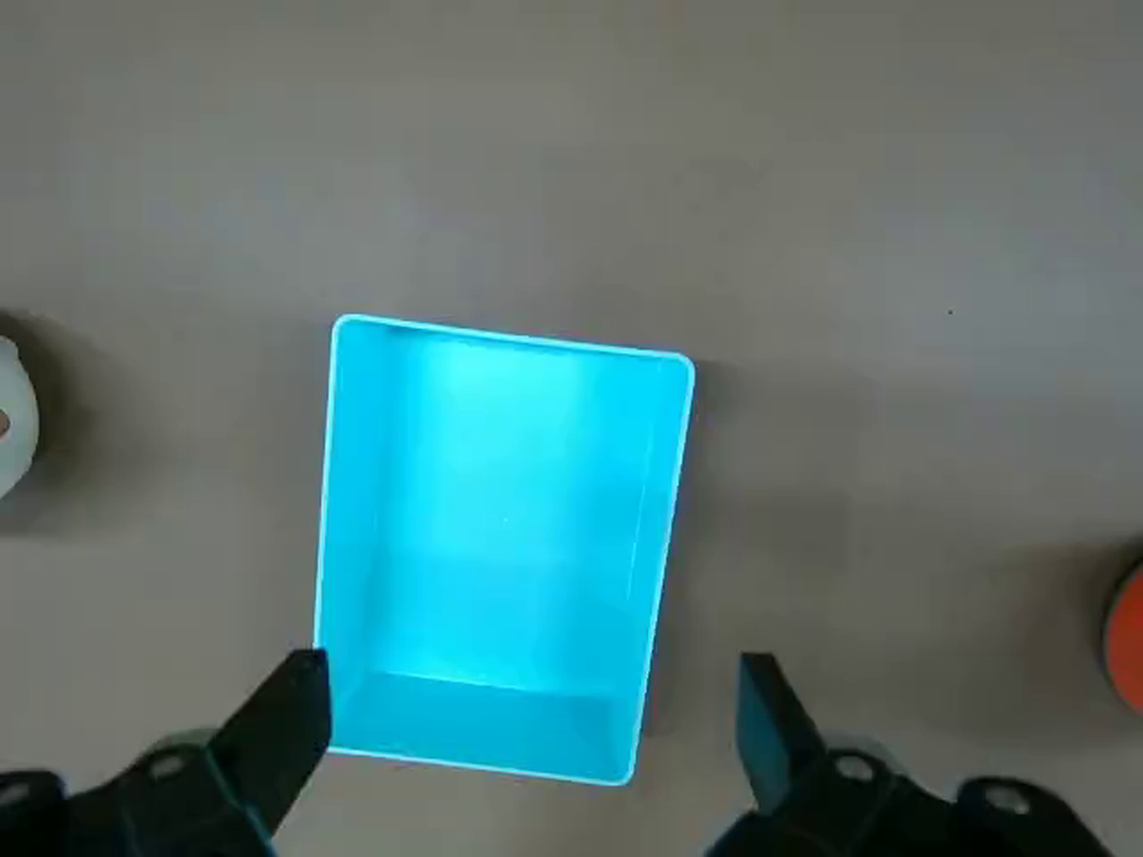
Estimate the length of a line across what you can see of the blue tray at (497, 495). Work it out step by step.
Real span ≈ 32.8 cm
Edge pixels: (464, 765), (515, 336)
Span in the image = √((515 − 464)² + (765 − 336)²) = 432 px
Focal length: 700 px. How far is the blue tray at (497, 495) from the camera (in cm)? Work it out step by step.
Distance = focal length × real span ÷ span in the image = 700 × 32.8 ÷ 432 = 53.1 cm
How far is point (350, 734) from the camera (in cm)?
52.0
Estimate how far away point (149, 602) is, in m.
0.595
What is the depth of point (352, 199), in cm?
53.5
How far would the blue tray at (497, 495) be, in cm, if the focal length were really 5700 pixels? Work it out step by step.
Distance = focal length × real span ÷ span in the image = 5700 × 32.8 ÷ 432 = 432.8 cm
